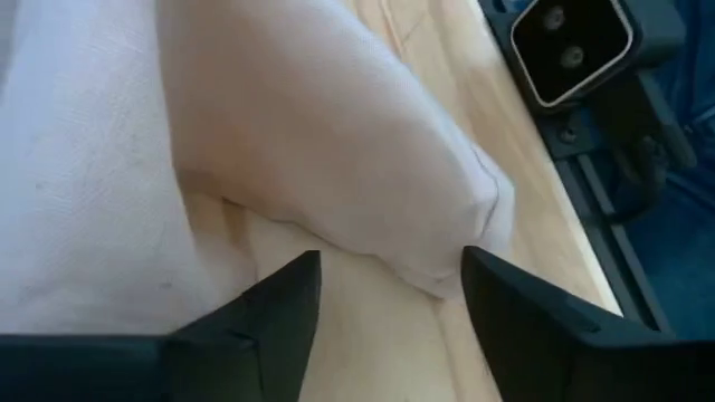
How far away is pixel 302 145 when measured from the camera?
0.113 meters

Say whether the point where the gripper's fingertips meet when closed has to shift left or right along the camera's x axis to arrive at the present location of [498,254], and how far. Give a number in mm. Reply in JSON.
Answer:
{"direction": "right", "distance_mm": 42}

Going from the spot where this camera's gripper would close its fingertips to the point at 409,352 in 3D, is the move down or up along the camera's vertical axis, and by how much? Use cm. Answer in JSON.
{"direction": "down", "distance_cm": 3.2}

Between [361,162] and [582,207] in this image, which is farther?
[582,207]

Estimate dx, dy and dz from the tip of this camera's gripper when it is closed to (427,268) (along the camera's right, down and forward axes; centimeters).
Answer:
(1.3, 0.3, 1.5)

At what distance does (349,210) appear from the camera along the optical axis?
0.122 meters

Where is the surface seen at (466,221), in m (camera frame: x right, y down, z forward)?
(0.034, 0.005, 0.115)

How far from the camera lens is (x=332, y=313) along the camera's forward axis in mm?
123

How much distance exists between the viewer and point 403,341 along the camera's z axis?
0.125 m

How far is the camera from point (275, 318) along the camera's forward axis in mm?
64

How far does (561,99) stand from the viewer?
14.7 cm

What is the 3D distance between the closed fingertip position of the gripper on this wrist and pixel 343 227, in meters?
0.025

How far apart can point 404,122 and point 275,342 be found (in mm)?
70

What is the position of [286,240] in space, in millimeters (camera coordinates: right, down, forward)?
(-26, 13, 128)

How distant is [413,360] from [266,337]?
79mm

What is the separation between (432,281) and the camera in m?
0.128

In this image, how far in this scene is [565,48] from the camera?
0.141 m

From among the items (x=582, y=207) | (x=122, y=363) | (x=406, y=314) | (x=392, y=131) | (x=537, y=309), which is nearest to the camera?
(x=122, y=363)

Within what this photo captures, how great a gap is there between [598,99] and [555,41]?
0.029 meters

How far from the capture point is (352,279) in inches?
5.04

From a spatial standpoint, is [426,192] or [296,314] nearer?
[296,314]

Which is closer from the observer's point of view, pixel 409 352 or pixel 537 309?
pixel 537 309

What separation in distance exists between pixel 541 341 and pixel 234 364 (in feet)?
0.180

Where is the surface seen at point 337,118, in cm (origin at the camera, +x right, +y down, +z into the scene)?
(-0.7, -2.5, 10.6)

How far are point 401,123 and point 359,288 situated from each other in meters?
0.059

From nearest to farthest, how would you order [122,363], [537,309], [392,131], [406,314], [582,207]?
[122,363]
[537,309]
[392,131]
[406,314]
[582,207]
